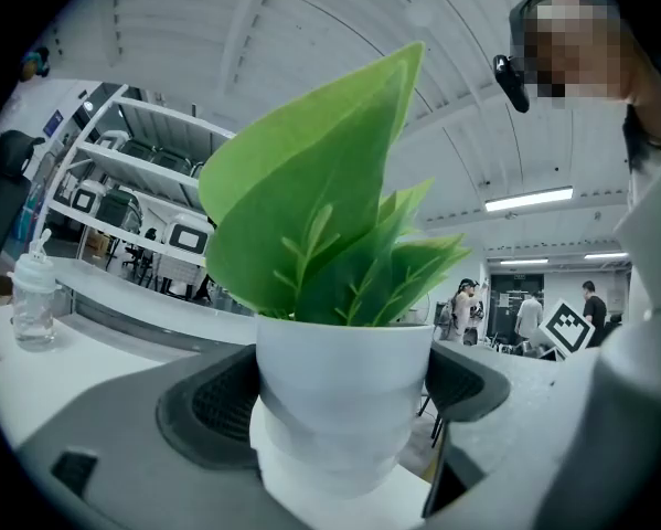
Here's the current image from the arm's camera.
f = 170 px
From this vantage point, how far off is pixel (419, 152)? about 168 centimeters
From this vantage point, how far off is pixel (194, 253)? about 90 centimeters
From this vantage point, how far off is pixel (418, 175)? about 204 centimeters
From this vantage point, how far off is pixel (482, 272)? about 313 centimeters
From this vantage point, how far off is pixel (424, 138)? about 146 centimeters
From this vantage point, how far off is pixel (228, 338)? about 87 centimeters
